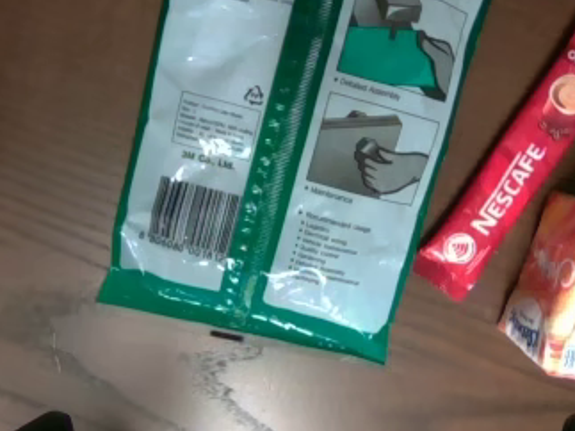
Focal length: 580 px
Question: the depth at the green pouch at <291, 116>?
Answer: Roughly 9.8 inches.

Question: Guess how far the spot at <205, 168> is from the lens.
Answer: 10.0 inches, roughly.

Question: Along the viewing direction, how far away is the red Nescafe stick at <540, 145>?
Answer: I'd say 10.2 inches.

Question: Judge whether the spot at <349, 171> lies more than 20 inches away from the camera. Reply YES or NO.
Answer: NO

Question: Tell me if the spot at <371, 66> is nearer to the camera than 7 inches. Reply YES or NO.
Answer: NO

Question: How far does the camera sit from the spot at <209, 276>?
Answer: Roughly 10.3 inches from the viewpoint.

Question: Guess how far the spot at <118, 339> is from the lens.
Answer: It's about 11.2 inches away.

